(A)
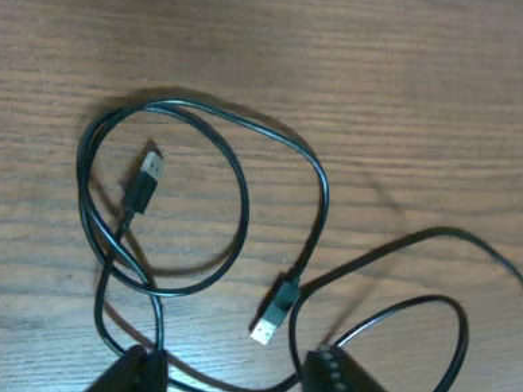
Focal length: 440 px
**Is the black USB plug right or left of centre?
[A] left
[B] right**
A

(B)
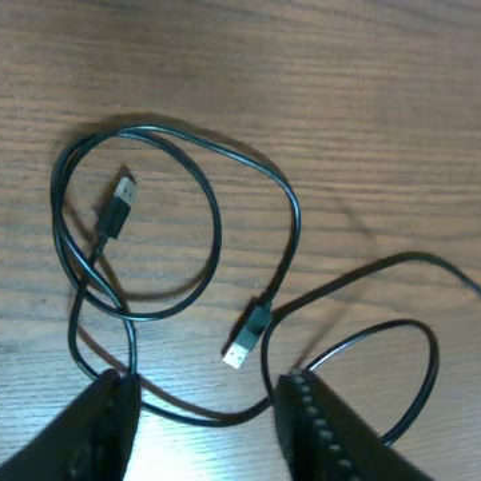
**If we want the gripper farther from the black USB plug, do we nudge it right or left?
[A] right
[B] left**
A

